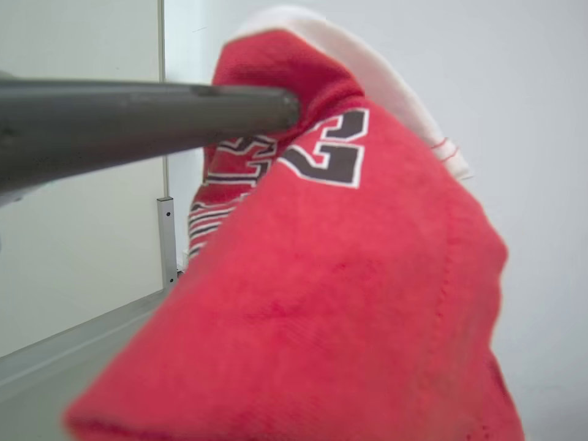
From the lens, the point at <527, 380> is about 530 mm away.
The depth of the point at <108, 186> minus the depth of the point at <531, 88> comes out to 242 mm.
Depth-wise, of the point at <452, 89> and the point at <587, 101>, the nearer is the point at <587, 101>.
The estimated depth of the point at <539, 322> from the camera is 507 mm.
